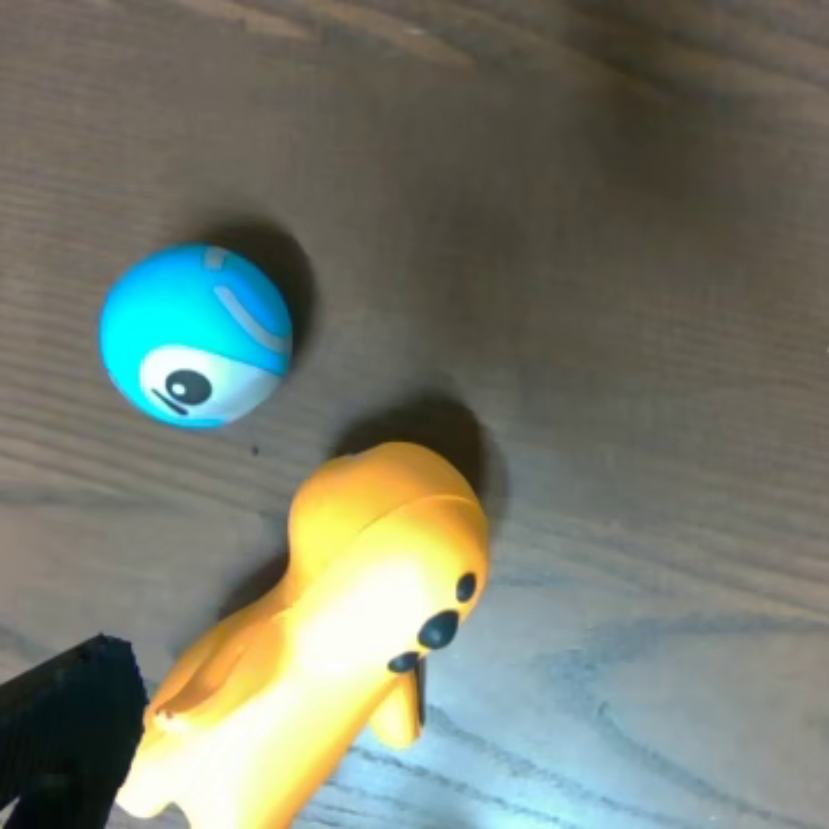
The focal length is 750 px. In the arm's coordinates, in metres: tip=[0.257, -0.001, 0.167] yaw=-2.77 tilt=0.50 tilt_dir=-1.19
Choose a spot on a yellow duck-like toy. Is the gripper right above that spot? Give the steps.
Yellow duck-like toy: at (300, 675)
Where the gripper would land: (481, 547)
Offset right in the picture ≈ -0.050 m
Offset up in the picture ≈ -0.035 m
Picture right, in the arm's axes = (cos(yaw), sin(yaw)) = (cos(-2.77), sin(-2.77)) = (-0.932, -0.363)
Picture up, in the arm's axes = (-sin(yaw), cos(yaw)) = (0.363, -0.932)
Move = offset right * picture right + offset up * picture up = -0.050 * (-0.932, -0.363) + (-0.035) * (0.363, -0.932) = (0.034, 0.051) m
Target = tip + move = (0.257, -0.001) + (0.034, 0.051) = (0.291, 0.050) m
Distance to move = sqrt(0.034^2 + 0.051^2) = 0.061 m
Lined up (within 0.02 m)? 0.061 >= 0.02, so no
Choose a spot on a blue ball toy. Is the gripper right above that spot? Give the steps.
Blue ball toy: at (196, 321)
Where the gripper would land: (481, 547)
Offset right in the picture ≈ -0.084 m
Offset up in the picture ≈ 0.066 m
Picture right, in the arm's axes = (cos(yaw), sin(yaw)) = (cos(-2.77), sin(-2.77)) = (-0.932, -0.363)
Picture up, in the arm's axes = (-sin(yaw), cos(yaw)) = (0.363, -0.932)
Move = offset right * picture right + offset up * picture up = -0.084 * (-0.932, -0.363) + 0.066 * (0.363, -0.932) = (0.102, -0.031) m
Target = tip + move = (0.257, -0.001) + (0.102, -0.031) = (0.359, -0.032) m
Distance to move = sqrt(0.102^2 + (-0.031)^2) = 0.107 m
Lined up (within 0.02 m)? 0.107 >= 0.02, so no
